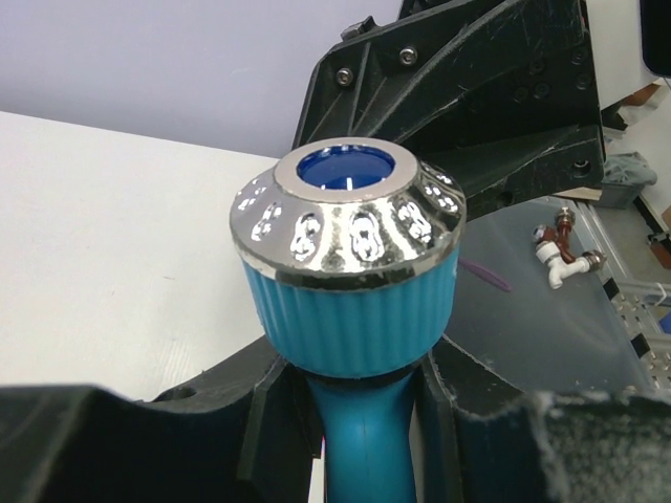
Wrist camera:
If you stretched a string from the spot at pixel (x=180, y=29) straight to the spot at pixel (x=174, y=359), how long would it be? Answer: 50.6 centimetres
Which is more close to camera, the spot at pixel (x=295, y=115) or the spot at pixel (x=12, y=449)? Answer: the spot at pixel (x=12, y=449)
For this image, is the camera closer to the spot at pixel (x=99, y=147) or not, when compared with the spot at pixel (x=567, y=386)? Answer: no
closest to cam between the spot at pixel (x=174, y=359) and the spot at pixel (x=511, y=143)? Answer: the spot at pixel (x=511, y=143)
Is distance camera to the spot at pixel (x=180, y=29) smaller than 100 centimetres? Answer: yes
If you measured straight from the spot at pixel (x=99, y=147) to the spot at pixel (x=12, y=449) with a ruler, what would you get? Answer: 83.6 centimetres
